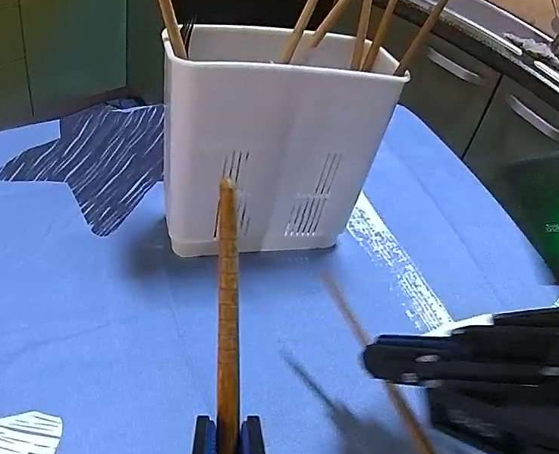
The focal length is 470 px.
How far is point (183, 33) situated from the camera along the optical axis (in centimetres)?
27.2

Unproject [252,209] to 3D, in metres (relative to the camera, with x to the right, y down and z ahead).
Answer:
(-0.019, -0.012, 0.322)

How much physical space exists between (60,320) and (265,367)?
14.1 centimetres

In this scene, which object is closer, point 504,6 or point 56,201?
point 56,201

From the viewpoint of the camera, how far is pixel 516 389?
143 millimetres

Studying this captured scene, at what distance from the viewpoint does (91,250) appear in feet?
1.08

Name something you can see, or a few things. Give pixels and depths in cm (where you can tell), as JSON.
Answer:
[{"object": "white slotted utensil holder", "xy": [277, 140], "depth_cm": 28.4}, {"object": "dark wooden chopstick", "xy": [227, 314]}, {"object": "blue cloth", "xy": [48, 314], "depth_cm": 28.4}]

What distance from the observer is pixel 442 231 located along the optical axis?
16.95 inches

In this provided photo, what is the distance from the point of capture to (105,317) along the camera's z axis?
29.1cm

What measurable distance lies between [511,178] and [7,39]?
1.61 metres

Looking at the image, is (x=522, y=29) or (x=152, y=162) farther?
(x=522, y=29)

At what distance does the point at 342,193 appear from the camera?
33.3 centimetres

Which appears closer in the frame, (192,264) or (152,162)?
(192,264)

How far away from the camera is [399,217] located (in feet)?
1.41

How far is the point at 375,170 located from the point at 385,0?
1.844 feet

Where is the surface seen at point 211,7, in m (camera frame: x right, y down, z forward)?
(-0.177, -0.646, 1.246)

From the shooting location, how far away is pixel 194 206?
0.31m

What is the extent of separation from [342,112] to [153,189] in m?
0.19
